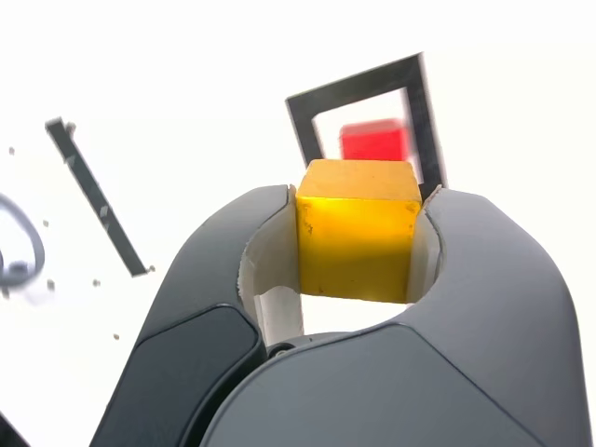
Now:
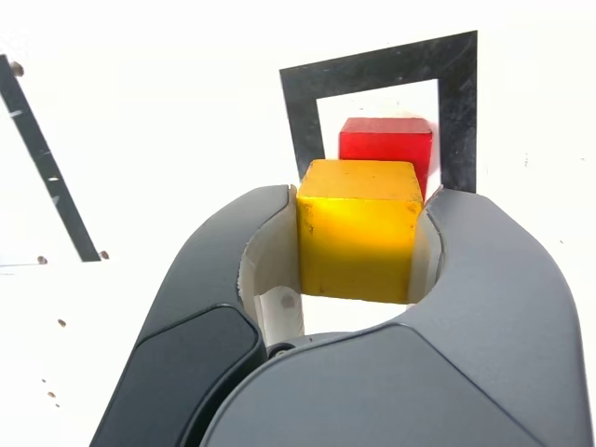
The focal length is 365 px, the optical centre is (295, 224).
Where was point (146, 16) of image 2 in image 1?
[176, 70]
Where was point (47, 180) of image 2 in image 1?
[98, 211]
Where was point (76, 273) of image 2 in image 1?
[127, 287]
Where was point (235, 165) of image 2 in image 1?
[257, 174]
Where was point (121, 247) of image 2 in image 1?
[166, 258]
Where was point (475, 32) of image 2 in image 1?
[424, 52]
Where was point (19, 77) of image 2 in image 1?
[72, 133]
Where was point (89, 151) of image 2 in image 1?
[134, 181]
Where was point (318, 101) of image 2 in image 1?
[319, 115]
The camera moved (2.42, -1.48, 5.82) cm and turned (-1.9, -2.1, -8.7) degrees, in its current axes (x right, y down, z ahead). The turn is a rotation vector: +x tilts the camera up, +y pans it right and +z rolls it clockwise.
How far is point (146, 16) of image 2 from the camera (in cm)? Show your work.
Same point in image 1: (176, 70)
Lens distortion: small
Without the rotation = (176, 70) rotated by (1.9, 2.1, 8.7) degrees = (214, 42)
Shift in x = 214 − 146 = 68 px
Pixels from centre = 214 − 295 = -81 px
Depth = (focal length × move right − pixels from centre × move ahead) ÷ shift = (365 × 2.42 − (-81) × 5.82) ÷ 68 = (883.3 − (-471.42)) ÷ 68 = 1354.72 ÷ 68 = 19.9 cm
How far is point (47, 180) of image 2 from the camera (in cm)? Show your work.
Same point in image 1: (98, 211)
Lens distortion: small
Without the rotation = (98, 211) rotated by (1.9, 2.1, 8.7) degrees = (119, 171)
Shift in x = 119 − 47 = 72 px
Pixels from centre = 119 − 295 = -176 px
Depth = (focal length × move right − pixels from centre × move ahead) ÷ shift = (365 × 2.42 − (-176) × 5.82) ÷ 72 = (883.3 − (-1024.32)) ÷ 72 = 1907.62 ÷ 72 = 26.5 cm
